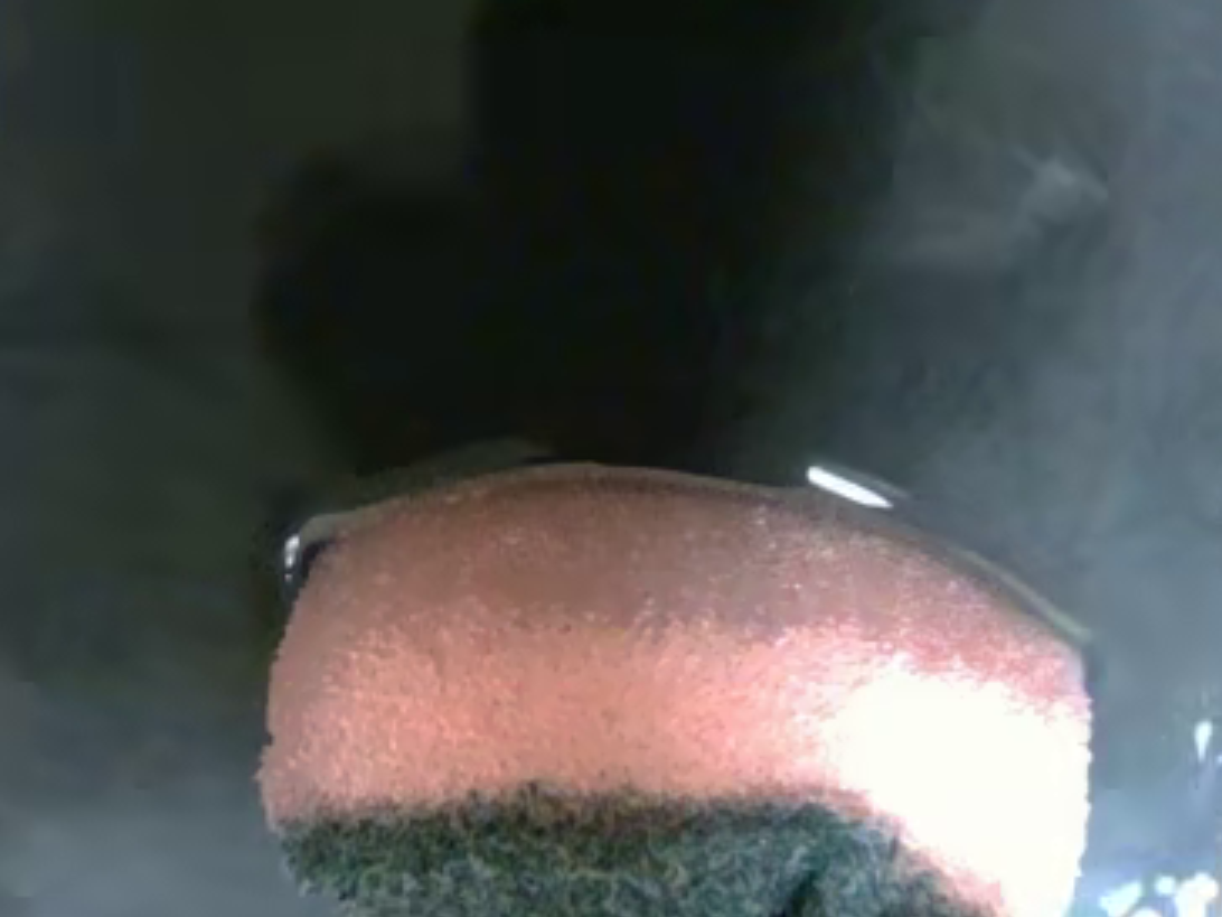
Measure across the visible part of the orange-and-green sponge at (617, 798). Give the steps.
Physical size ≈ 5.8 cm
Edges: (266, 748), (1077, 864)
Size in the image = √((1077 - 266)² + (864 - 748)²) = 819 px
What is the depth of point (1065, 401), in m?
0.076
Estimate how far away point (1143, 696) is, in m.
0.087
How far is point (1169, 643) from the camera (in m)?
0.085
